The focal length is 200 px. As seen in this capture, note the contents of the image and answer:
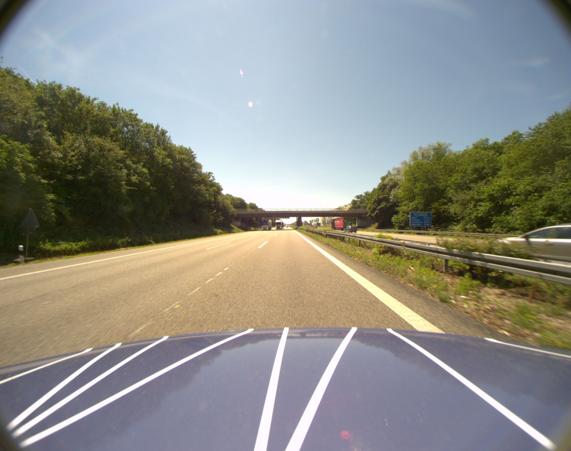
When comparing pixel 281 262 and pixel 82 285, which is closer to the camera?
pixel 82 285

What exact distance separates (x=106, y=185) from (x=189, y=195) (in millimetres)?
12472

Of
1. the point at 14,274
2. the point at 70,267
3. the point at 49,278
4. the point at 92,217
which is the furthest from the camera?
the point at 92,217

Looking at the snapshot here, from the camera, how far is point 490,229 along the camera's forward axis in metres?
26.6

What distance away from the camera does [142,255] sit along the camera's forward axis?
12.5 m

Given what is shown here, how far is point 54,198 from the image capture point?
1427cm

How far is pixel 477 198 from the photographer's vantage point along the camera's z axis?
94.4 feet

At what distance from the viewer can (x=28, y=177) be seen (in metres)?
12.5

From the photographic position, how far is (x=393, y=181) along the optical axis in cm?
6002

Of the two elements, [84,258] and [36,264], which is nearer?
[36,264]

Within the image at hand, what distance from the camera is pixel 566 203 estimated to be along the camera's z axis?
18864 mm

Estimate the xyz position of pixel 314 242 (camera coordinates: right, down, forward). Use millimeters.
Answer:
(2606, 1325, 18500)

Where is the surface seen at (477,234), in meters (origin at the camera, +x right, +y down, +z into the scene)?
(22.74, 0.79, 23.89)

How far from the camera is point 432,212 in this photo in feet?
123

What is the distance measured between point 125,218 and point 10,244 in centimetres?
958

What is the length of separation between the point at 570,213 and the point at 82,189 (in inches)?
1777

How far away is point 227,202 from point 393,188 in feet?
164

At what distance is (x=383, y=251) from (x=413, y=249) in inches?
143

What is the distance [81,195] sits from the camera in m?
18.0

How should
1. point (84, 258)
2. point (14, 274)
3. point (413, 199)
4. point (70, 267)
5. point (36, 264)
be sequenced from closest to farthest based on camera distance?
point (14, 274) < point (70, 267) < point (36, 264) < point (84, 258) < point (413, 199)

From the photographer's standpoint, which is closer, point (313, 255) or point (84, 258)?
point (313, 255)

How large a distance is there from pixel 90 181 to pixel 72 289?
1721 centimetres

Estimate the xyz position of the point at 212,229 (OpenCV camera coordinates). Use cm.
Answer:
(-1547, 32, 4198)
